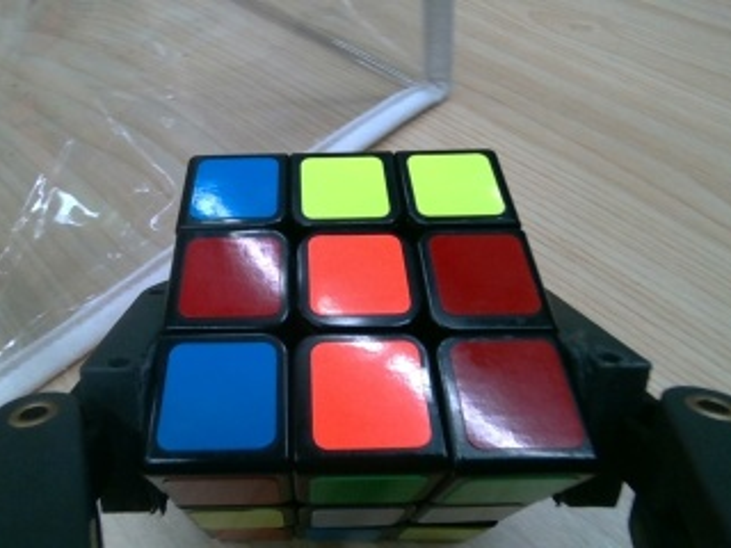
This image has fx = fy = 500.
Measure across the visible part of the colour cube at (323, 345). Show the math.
True size ~ 5.4 cm
Edge pixels: (158, 345), (558, 345)
Size in pixels = 558 - 158 = 400 px
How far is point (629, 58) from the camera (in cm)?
20.3
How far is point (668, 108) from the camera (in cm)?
18.3
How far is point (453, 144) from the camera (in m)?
0.17
